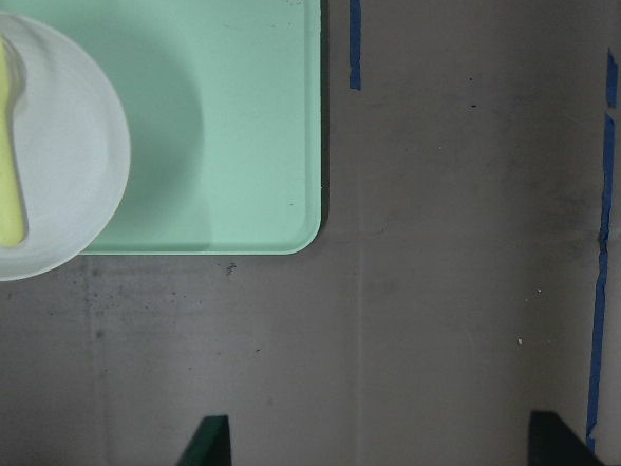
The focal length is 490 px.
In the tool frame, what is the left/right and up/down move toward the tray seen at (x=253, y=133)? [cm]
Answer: left: 9.1 / up: 13.5
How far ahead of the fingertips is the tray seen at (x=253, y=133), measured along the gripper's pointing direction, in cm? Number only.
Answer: 29.5
